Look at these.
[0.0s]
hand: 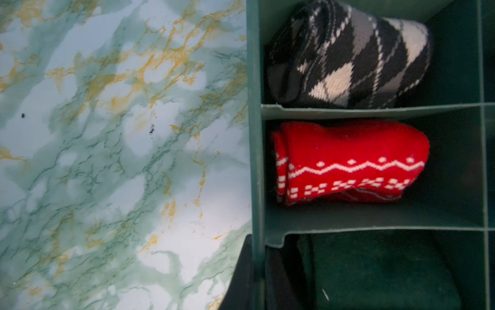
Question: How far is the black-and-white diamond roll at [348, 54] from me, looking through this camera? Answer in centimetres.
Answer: 9.0

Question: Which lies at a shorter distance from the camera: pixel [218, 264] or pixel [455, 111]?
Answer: pixel [455, 111]

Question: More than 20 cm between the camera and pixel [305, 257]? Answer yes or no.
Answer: no

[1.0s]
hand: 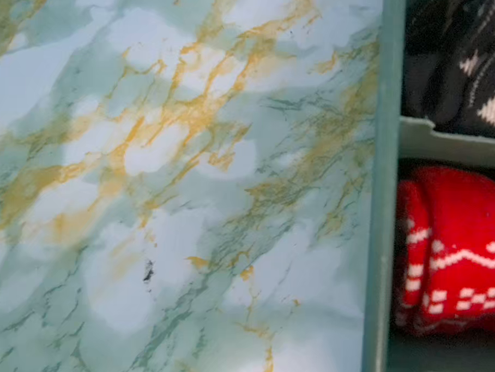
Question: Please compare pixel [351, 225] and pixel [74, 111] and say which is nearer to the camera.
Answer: pixel [351, 225]

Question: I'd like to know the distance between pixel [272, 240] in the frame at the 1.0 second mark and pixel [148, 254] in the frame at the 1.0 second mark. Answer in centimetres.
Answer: 5.5

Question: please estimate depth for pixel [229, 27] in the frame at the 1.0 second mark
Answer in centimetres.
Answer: 18.3

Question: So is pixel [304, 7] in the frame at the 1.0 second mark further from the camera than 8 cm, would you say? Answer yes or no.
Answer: yes

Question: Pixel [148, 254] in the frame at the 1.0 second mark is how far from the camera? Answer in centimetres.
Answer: 17.8

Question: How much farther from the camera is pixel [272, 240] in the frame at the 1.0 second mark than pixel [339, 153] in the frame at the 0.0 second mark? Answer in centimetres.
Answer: 7.0

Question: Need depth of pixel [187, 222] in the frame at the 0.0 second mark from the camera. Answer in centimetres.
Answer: 16.1

